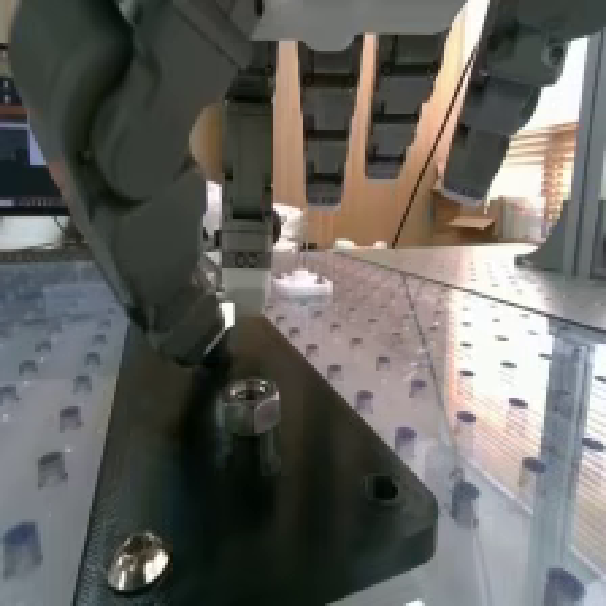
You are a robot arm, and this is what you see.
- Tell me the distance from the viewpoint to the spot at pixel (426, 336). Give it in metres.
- 0.198 metres
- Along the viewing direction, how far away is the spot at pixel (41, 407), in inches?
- 5.1 inches
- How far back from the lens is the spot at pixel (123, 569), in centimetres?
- 6.3 centimetres
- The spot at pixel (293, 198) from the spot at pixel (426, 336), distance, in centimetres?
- 260.0 centimetres
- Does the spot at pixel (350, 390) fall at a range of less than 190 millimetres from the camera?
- yep
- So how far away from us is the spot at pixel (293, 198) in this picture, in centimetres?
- 272.6 centimetres
